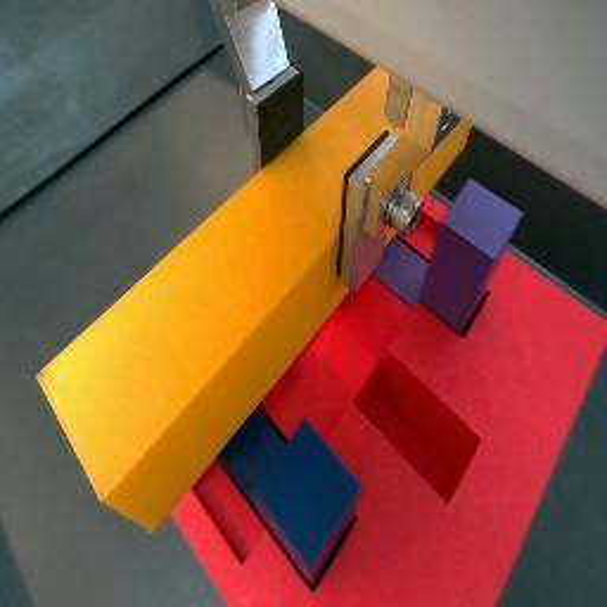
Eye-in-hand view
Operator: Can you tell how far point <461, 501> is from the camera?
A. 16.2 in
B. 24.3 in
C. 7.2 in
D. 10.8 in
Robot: C.
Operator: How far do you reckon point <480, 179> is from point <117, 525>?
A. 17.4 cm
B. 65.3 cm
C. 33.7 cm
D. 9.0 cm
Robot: C.
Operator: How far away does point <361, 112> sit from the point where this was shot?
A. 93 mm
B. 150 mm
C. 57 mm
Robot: B.
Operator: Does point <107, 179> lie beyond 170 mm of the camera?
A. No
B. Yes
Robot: B.
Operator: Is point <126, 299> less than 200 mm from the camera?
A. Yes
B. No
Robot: A.
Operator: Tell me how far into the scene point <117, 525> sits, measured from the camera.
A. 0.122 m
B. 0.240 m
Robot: B.
